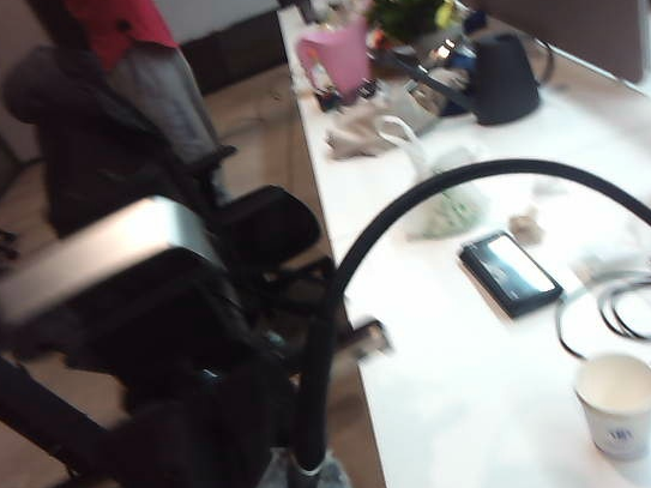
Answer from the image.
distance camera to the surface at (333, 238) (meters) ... 1.08
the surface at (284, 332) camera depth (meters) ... 2.10
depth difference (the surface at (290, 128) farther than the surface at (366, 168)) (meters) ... 2.73
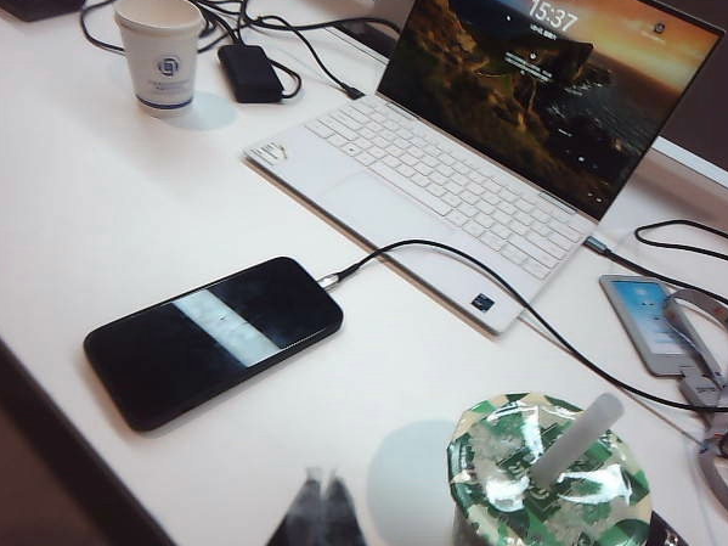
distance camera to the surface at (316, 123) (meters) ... 0.59
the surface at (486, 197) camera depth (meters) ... 0.55
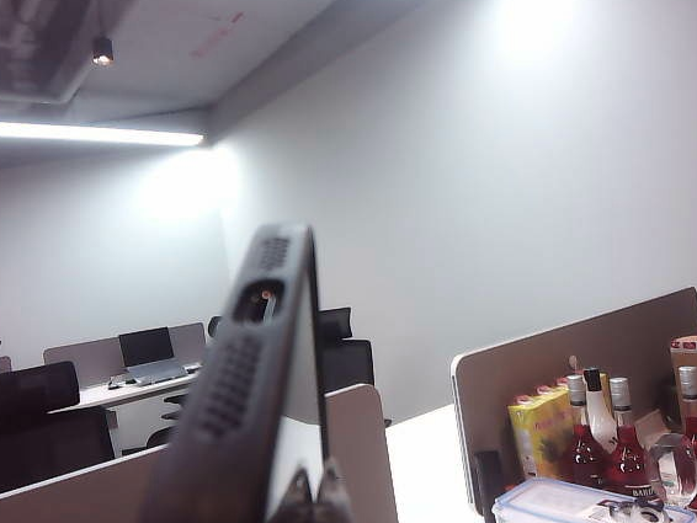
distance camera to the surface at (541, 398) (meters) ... 1.16
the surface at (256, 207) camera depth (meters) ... 4.64
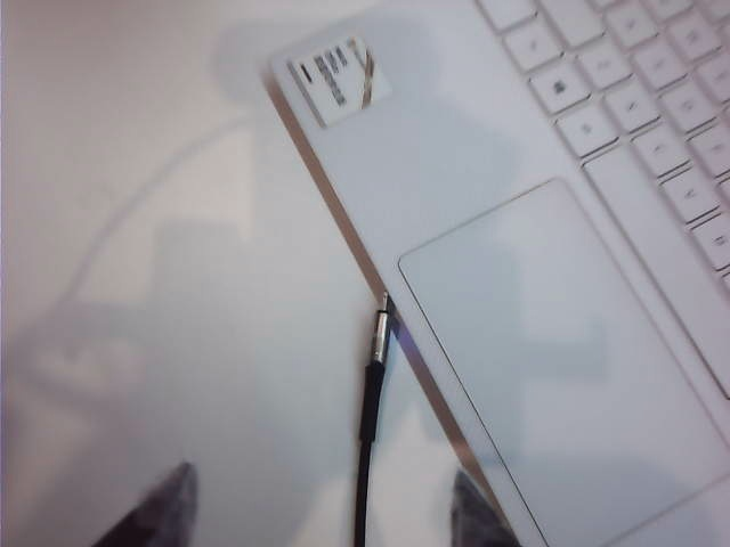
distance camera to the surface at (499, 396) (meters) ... 0.17
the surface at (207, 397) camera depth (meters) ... 0.18
